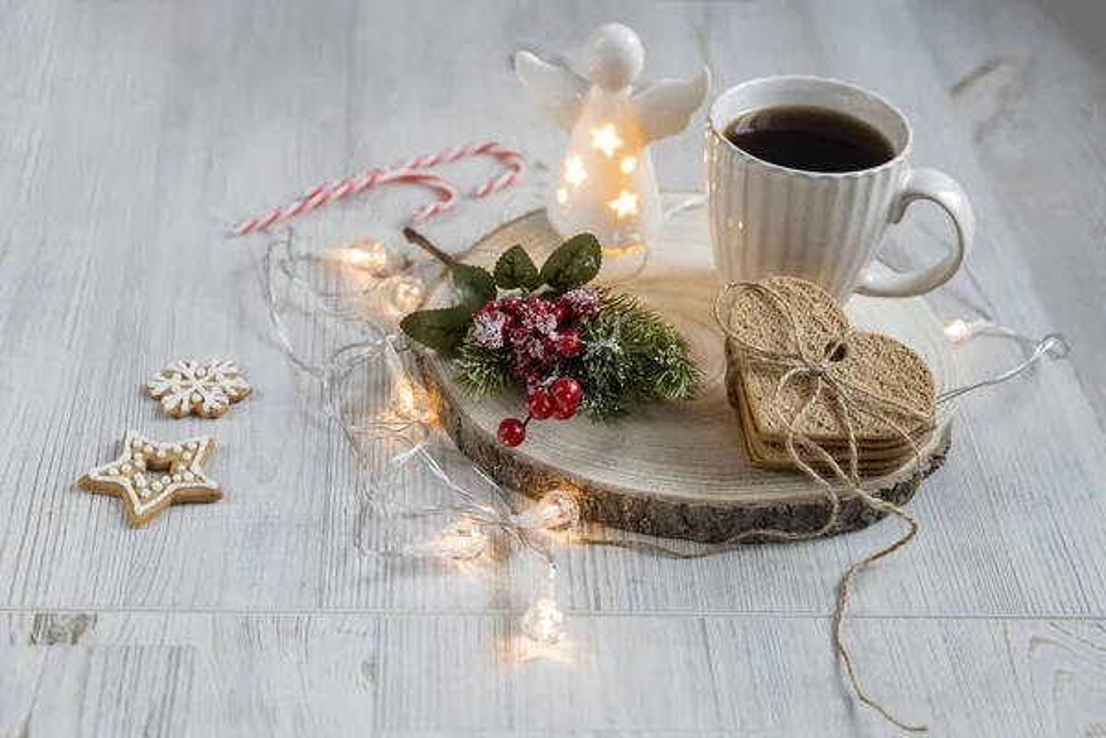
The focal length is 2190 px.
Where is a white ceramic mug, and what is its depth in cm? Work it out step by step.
Pixel: (821, 200)
Opposite edges: (705, 157), (966, 251)
Size in the image = √((966 - 705)² + (251 - 157)²) = 277 px
Real size ≈ 13.5 cm
Distance = focal length · real size / size in the image = 2190 · 13.5 / 277 = 106.7 cm
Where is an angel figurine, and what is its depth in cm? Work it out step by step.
Pixel: (609, 135)
Opposite edges: (607, 24), (614, 251)
Size in the image = √((614 - 607)² + (251 - 24)²) = 227 px
Real size ≈ 11.7 cm
Distance = focal length · real size / size in the image = 2190 · 11.7 / 227 = 112.9 cm
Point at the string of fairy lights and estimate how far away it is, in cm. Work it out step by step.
Pixel: (432, 445)
Opposite edges: (288, 357), (1062, 357)
Size in the image = 1062 - 288 = 774 px
Real size ≈ 37.6 cm
Distance = focal length · real size / size in the image = 2190 · 37.6 / 774 = 106.4 cm
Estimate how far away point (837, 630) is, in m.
0.983
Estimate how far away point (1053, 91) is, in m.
1.378
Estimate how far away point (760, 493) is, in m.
1.005
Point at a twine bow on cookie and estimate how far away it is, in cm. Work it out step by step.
Pixel: (845, 412)
Opposite edges: (775, 290), (926, 729)
Size in the image = √((926 - 775)² + (729 - 290)²) = 464 px
Real size ≈ 21.4 cm
Distance = focal length · real size / size in the image = 2190 · 21.4 / 464 = 101.0 cm
